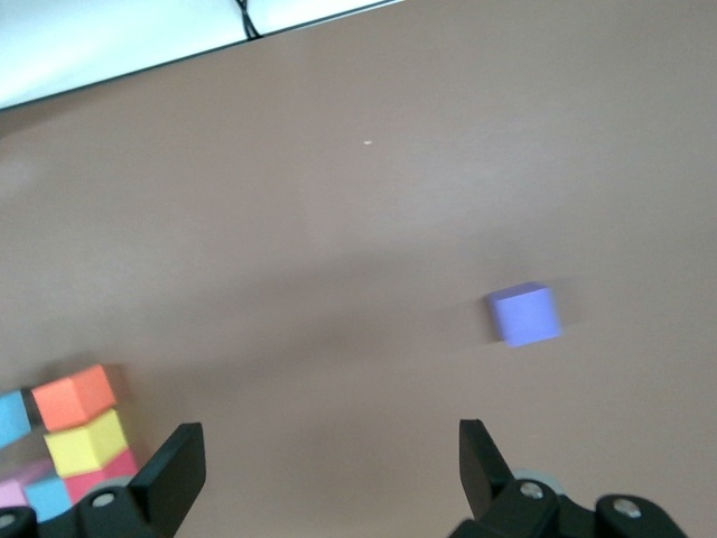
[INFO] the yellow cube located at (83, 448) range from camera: 22.8 in
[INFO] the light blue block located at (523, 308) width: 2.9 in
